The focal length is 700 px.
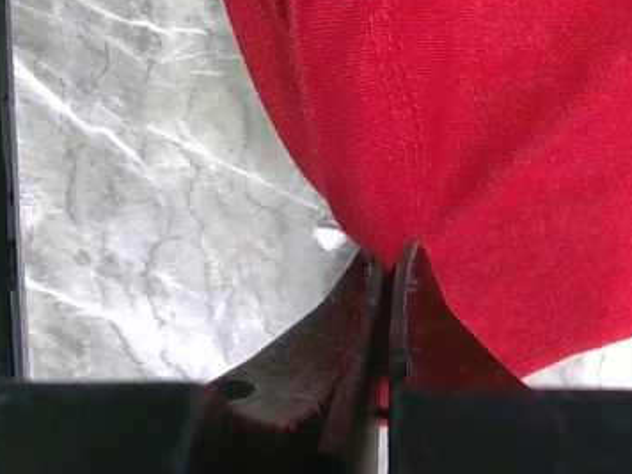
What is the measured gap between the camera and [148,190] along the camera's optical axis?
0.169m

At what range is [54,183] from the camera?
16.9cm

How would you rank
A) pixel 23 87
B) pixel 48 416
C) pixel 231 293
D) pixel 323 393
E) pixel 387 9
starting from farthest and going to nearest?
pixel 231 293
pixel 23 87
pixel 387 9
pixel 323 393
pixel 48 416

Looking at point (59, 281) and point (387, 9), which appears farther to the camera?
point (59, 281)

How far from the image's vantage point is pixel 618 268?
167 millimetres

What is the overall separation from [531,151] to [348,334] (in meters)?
0.076

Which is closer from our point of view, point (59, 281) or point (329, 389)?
point (329, 389)

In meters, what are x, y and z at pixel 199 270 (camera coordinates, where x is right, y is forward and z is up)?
(-0.028, 0.178, -0.008)

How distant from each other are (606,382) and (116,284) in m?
0.132

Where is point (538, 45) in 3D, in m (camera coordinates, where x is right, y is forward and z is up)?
(0.047, 0.141, 0.041)

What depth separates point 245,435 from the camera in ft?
0.143

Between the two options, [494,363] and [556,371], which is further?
[556,371]

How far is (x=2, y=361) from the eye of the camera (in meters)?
0.191

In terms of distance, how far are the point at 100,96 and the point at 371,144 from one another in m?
0.062

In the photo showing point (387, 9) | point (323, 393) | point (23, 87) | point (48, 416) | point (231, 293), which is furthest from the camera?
point (231, 293)

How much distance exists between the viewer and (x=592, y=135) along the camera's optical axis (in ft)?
0.488

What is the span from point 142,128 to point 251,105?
0.025m

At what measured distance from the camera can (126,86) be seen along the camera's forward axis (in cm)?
15.8

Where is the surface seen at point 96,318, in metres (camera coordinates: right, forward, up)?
(-0.054, 0.185, -0.020)

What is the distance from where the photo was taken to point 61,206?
172 mm

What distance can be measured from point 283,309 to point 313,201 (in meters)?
0.031

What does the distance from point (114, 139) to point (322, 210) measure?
50 mm

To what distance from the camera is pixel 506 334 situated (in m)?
0.175
